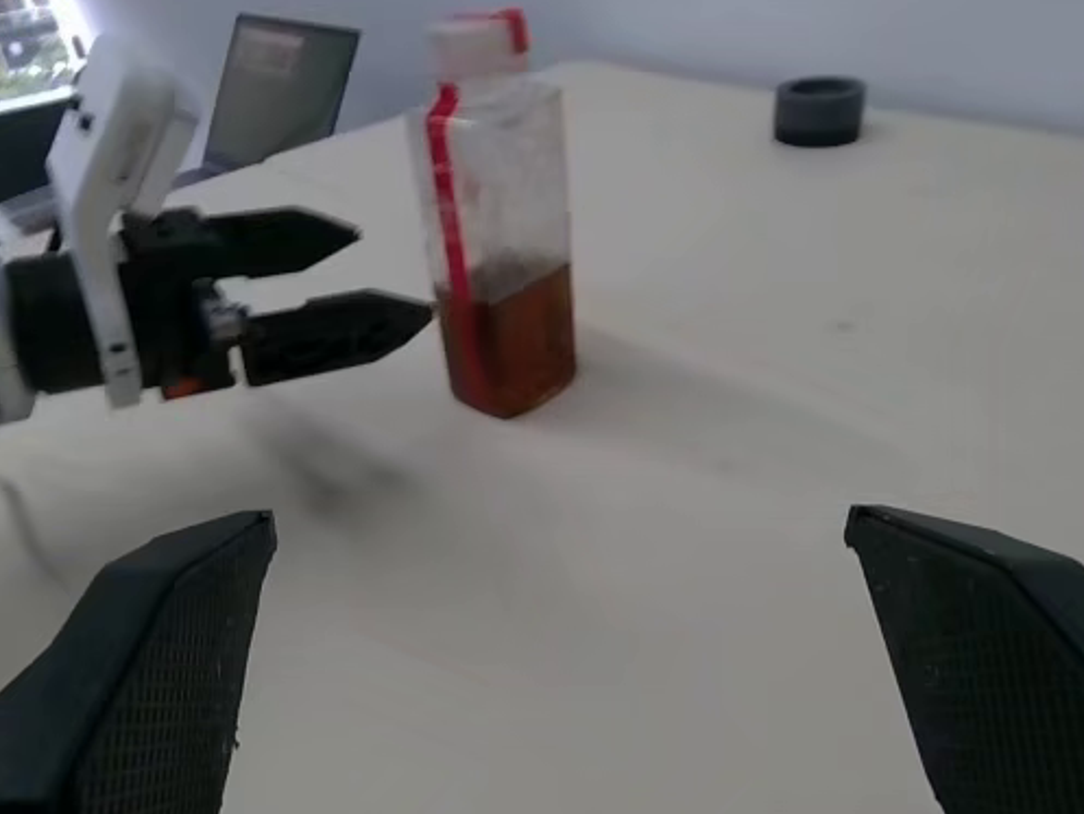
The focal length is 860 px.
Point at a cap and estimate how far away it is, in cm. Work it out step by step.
Position in the image: (476, 42)
Edges: (434, 51), (529, 38)
Apparent span = √((529 − 434)² + (51 − 38)²) = 96 px
Physical span ≈ 3.9 cm
Depth = focal length × physical span ÷ apparent span = 860 × 3.9 ÷ 96 = 34.9 cm
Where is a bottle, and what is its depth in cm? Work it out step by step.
Position in the image: (491, 140)
Edges: (482, 15), (503, 418)
Apparent span = √((503 − 482)² + (418 − 15)²) = 404 px
Physical span ≈ 16.6 cm
Depth = focal length × physical span ÷ apparent span = 860 × 16.6 ÷ 404 = 35.3 cm
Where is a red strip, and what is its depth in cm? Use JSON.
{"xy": [437, 123], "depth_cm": 33.3}
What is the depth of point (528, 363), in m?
0.390
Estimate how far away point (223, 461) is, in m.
0.395
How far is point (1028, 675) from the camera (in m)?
0.070
